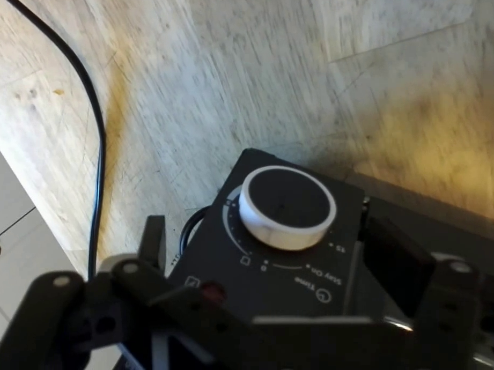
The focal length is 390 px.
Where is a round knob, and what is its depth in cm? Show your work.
Position in the image: (287, 204)
Edge pixels: (242, 186), (327, 229)
Apparent size = √((327 − 242)² + (229 − 186)²) = 95 px
Physical size ≈ 4.2 cm
Distance = focal length × physical size ÷ apparent size = 390 × 4.2 ÷ 95 = 17.2 cm
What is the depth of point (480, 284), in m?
0.11
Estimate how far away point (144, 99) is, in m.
0.28
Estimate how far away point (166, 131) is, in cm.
28.7
